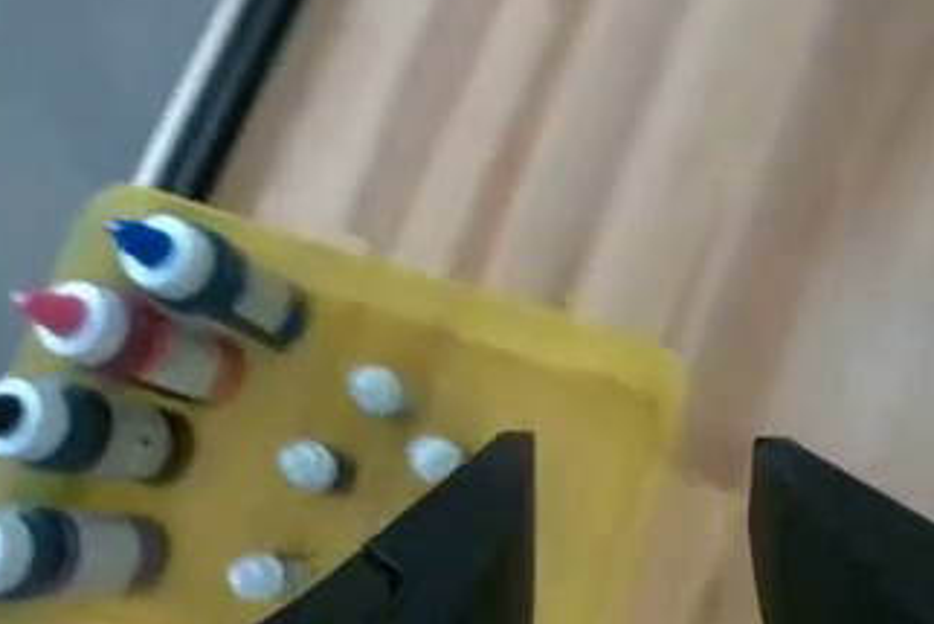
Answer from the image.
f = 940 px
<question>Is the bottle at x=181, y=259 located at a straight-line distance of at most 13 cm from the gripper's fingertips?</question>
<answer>No.</answer>
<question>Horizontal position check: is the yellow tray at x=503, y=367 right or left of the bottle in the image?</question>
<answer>Right.</answer>
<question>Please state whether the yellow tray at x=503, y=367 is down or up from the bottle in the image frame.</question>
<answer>Down.</answer>
